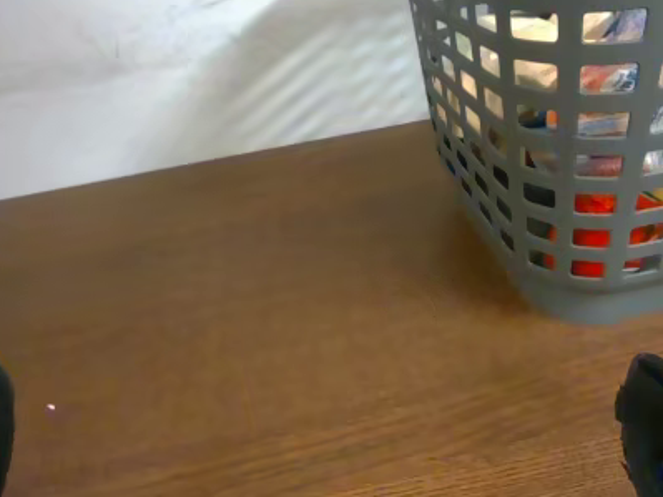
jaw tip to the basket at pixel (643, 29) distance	19.1cm
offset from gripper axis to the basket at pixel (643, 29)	11.6cm to the right and 4.0cm up
